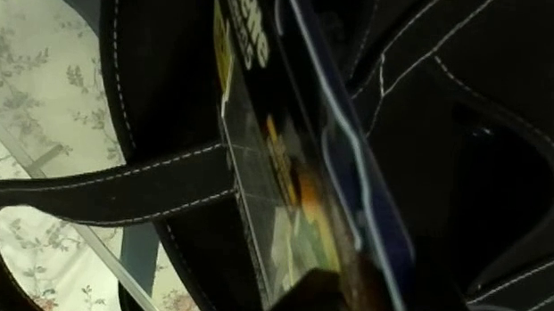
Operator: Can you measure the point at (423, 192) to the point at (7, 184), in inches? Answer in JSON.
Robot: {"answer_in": 11.2}
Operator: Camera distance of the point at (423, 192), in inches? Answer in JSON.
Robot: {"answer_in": 18.4}
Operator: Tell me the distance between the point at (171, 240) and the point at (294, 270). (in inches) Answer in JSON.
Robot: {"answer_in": 5.7}
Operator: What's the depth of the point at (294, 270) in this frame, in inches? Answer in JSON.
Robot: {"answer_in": 8.0}
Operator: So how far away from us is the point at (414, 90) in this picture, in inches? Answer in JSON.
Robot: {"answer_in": 15.8}
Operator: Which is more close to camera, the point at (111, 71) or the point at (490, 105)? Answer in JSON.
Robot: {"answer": "point at (111, 71)"}
